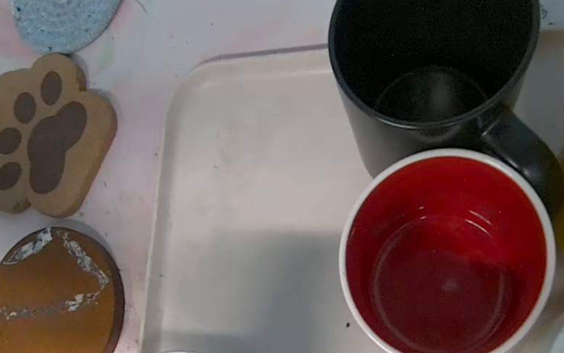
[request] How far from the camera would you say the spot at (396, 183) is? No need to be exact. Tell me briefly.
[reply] Looks like 9 inches.
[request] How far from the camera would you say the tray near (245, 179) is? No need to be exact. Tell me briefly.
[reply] Looks like 13 inches.
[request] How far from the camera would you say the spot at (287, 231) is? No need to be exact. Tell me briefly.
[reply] Looks like 12 inches.
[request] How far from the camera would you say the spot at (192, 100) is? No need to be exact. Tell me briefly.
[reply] Looks like 14 inches.
